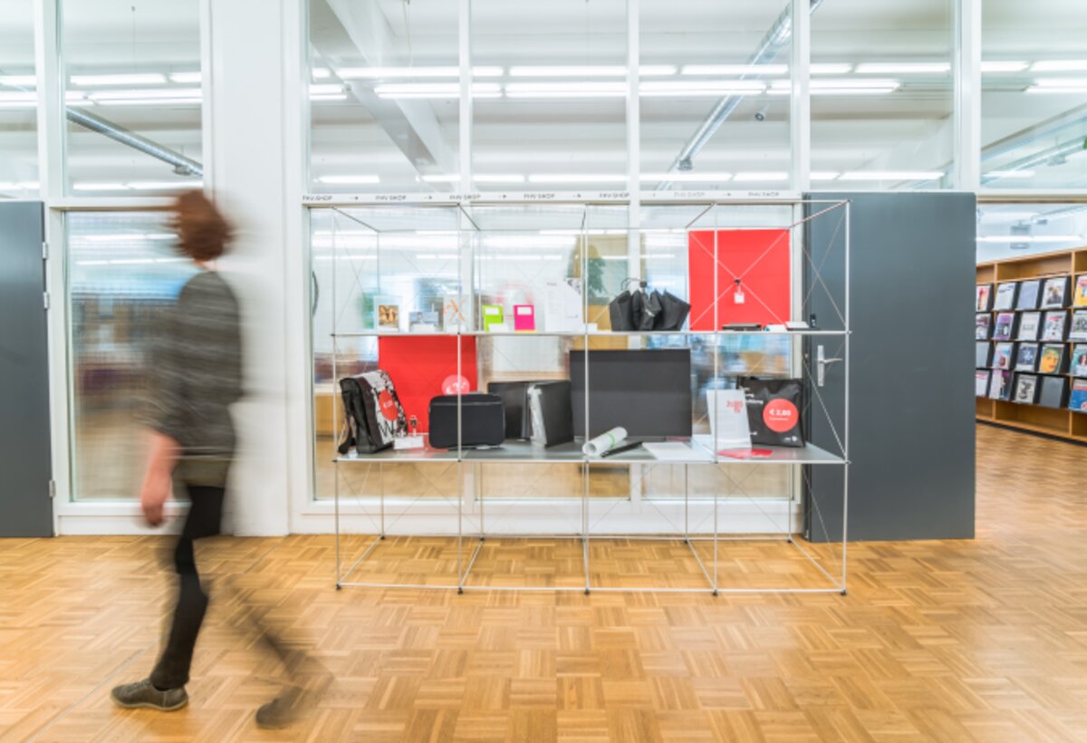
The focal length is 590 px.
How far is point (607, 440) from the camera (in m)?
3.035
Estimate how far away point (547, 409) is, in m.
3.332
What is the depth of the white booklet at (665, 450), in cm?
306.4
